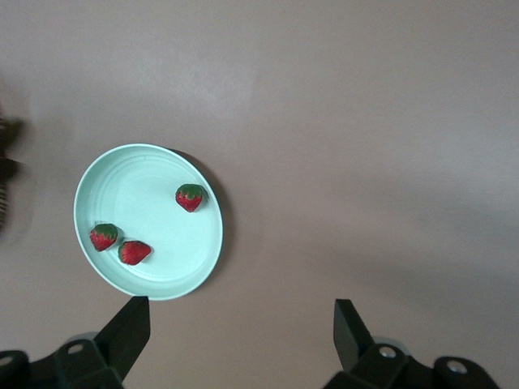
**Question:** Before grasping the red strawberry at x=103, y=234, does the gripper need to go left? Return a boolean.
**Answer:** True

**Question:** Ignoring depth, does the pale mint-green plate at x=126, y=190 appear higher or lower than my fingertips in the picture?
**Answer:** Higher

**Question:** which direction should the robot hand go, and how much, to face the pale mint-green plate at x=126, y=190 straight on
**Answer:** Left: 16.5 centimetres; up: 5.1 centimetres

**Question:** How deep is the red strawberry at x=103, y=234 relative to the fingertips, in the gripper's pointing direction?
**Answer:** 23.2 centimetres

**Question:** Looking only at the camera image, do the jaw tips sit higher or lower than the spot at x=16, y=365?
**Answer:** Higher

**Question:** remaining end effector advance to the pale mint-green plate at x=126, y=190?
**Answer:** 24.6 centimetres

